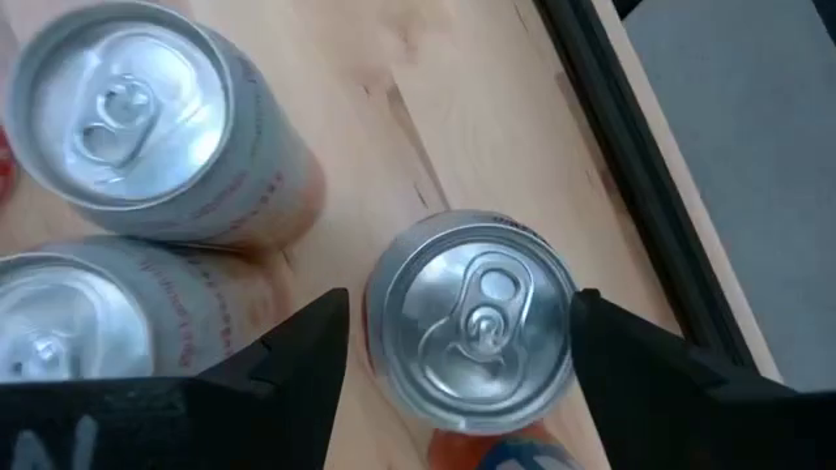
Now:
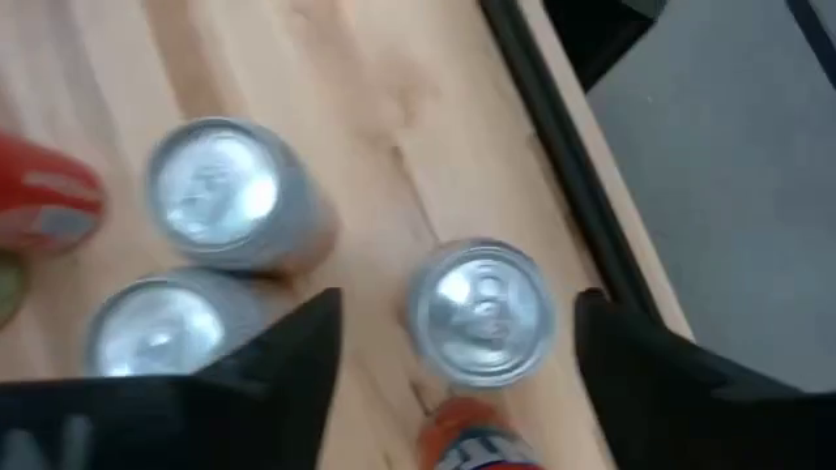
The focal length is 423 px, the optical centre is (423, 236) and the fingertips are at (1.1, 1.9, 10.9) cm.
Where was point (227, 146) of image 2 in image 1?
[150, 49]
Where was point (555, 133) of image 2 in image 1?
[593, 70]
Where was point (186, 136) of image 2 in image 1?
[81, 33]
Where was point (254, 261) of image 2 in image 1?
[196, 228]
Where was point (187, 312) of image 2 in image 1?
[92, 305]
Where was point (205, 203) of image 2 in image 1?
[113, 135]
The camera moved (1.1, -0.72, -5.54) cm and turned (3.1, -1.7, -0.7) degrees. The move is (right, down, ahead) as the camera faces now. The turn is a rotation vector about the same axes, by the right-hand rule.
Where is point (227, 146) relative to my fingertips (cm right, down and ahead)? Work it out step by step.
Same point in image 1: (150, 49)
Lens distortion: small
Corrected for the turn = (150, 49) rotated by (-3.1, 1.7, 0.7) degrees = (175, 76)
Shift in y = 76 − 146 = -70 px
Pixels from centre = 76 − 236 = -160 px
Depth = (focal length × move down − pixels from centre × move ahead) ÷ shift = (423 × (-0.72) − (-160) × (-5.54)) ÷ (-70) = (-304.56 − 886.4) ÷ (-70) = -1190.96 ÷ (-70) = 17.0 cm
Right of the camera = (x − centre x) × depth ÷ focal length = (227 − 423) × 17.0 ÷ 423 = -7.9 cm
Down from the camera = (y − centre y) × depth ÷ focal length = (146 − 236) × 17.0 ÷ 423 = -3.6 cm
Offset = (right, down, depth) − fingertips = (-7.9, -3.6, 17.0) − (1.1, 1.9, 10.9) = (-9.0, -5.5, 6.1) cm
Would closing now pinch that exact spot? no
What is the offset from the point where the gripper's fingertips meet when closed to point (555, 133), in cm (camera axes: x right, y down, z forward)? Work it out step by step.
Same point in image 1: (593, 70)
Lens distortion: small
Corrected for the turn = (593, 70) rotated by (-3.1, 1.7, 0.7) degrees = (606, 96)
Shift in x = 606 − 555 = 51 px
Pixels from centre = 606 − 423 = 183 px
Depth = (focal length × move right − pixels from centre × move ahead) ÷ shift = (423 × 1.1 − 183 × (-5.54)) ÷ 51 = (465.3 − (-1013.82)) ÷ 51 = 1479.12 ÷ 51 = 29.0 cm
Right of the camera = (x − centre x) × depth ÷ focal length = (555 − 423) × 29.0 ÷ 423 = 9.0 cm
Down from the camera = (y − centre y) × depth ÷ focal length = (133 − 236) × 29.0 ÷ 423 = -7.1 cm
Offset = (right, down, depth) − fingertips = (9.0, -7.1, 29.0) − (1.1, 1.9, 10.9) = (7.9, -9.0, 18.1) cm
Would closing now pinch that exact spot? no
